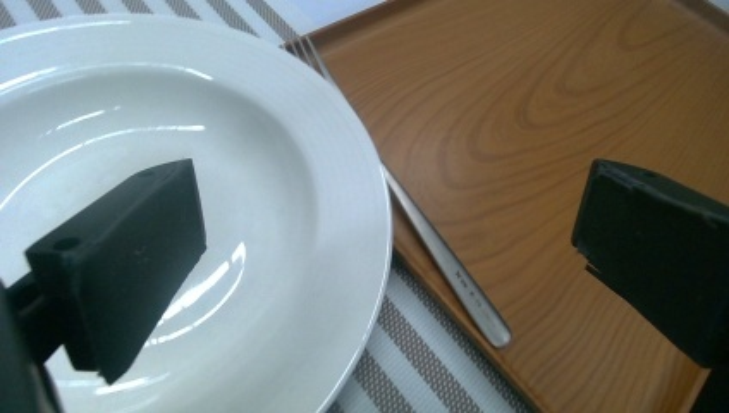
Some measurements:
distance camera to the surface at 318,67 = 229 mm
closer to viewer the surface at 649,334 vs the surface at 301,376 = the surface at 301,376
depth reading for the surface at 509,104 = 241 mm
sensor-to-surface at 296,215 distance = 169 mm
the surface at 318,67 / the surface at 274,334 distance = 161 mm
